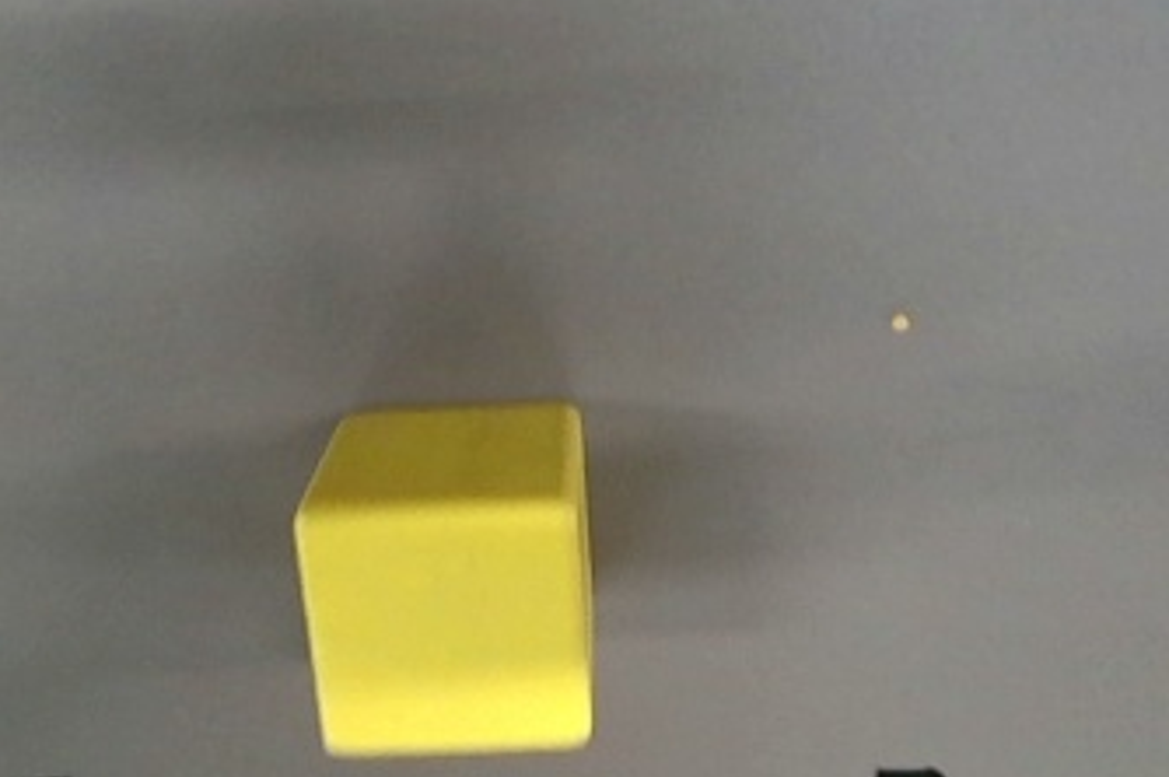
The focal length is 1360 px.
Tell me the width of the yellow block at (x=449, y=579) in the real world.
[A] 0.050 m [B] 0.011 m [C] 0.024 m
A
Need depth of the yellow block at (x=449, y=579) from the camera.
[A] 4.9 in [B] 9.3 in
B
